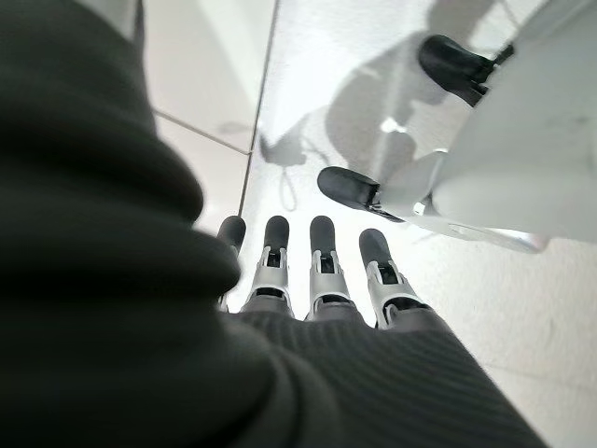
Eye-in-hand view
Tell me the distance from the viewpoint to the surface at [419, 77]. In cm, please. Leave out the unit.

55.7

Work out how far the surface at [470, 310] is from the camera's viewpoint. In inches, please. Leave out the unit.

21.4

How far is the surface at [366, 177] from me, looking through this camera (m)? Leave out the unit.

0.526

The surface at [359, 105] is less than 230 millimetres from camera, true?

no

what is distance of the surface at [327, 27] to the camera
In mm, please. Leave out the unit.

570

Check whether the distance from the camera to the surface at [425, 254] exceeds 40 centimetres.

yes

